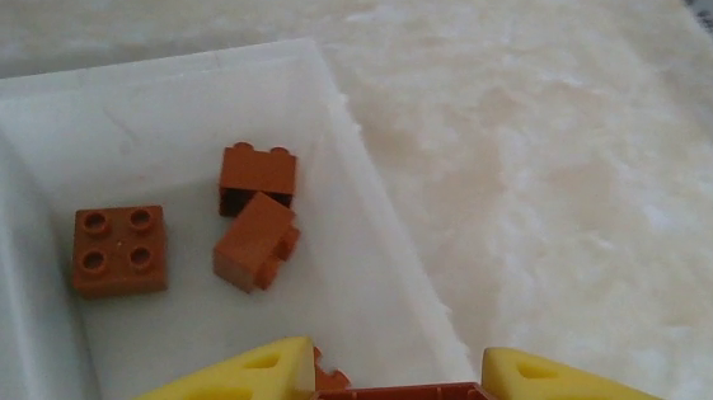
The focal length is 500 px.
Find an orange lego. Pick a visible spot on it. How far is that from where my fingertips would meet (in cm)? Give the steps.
Where the fingertips would meet: at (402, 370), depth ≈ 9.4 cm
Orange lego: at (120, 241), depth ≈ 19.5 cm
Forward = object depth - fingertip depth = 19.5 - 9.4 = 10.1 cm
Right of the fingertips ≈ -11.0 cm
Down from the fingertips ≈ -1.3 cm
Distance = √(forward² + right² + down²) = √(10.1² + (-11.0)² + (-1.3)²) = 15.0 cm
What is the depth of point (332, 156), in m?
0.19
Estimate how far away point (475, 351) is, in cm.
24.2
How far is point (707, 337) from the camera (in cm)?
28.6
